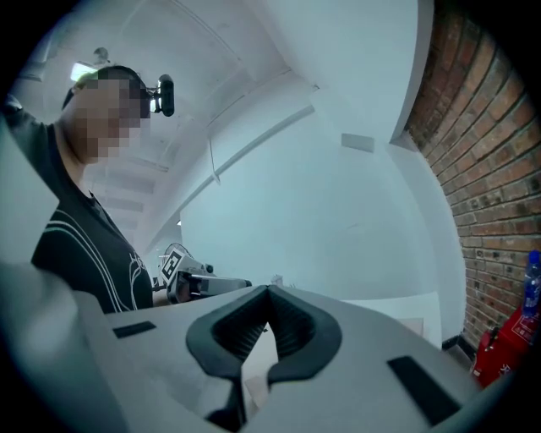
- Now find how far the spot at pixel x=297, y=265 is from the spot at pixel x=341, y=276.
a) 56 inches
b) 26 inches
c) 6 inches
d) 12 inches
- d
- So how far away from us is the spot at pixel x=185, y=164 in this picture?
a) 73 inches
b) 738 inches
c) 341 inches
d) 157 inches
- a
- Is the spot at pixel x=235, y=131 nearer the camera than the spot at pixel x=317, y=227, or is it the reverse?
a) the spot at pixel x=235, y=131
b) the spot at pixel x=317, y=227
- b
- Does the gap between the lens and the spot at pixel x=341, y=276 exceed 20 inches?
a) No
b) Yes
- b
